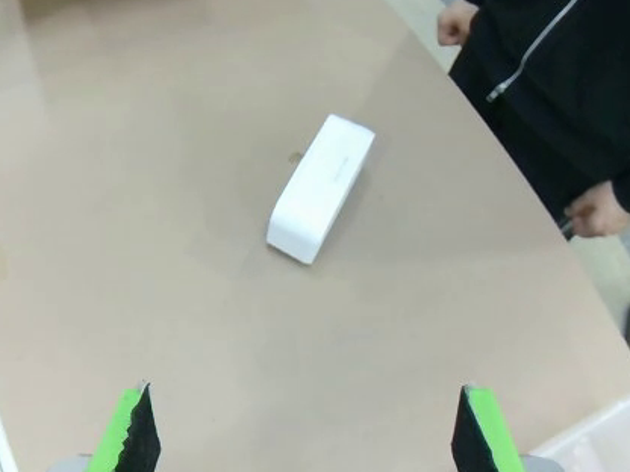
**Question:** Estimate how far the point at [274, 55] lies from the point at [159, 59] in the physical scene.
**Answer:** Straight line: 13.6 cm.

**Question:** Estimate how far the point at [161, 91] lies from the point at [483, 341] in the physical scene.
**Answer:** Straight line: 43.0 cm.

**Question:** Estimate how far the point at [347, 457] lies from the point at [31, 73] in the physical scene.
**Answer:** Straight line: 54.0 cm.

**Question:** How far back from the lens is the point at [347, 457]?
**Answer:** Its depth is about 44.2 cm.

**Question:** camera to the point at [159, 59] distance pls
**Answer:** Depth: 60.4 cm.

**Question:** I want to know how far the point at [31, 73] is from the camera.
**Answer:** Looks like 56.9 cm.

**Question:** Find the depth of the point at [224, 153].
**Answer:** The camera is 55.8 cm from the point at [224, 153].

**Question:** Quick one: depth of the point at [483, 341]?
**Answer:** Maybe 51.1 cm.

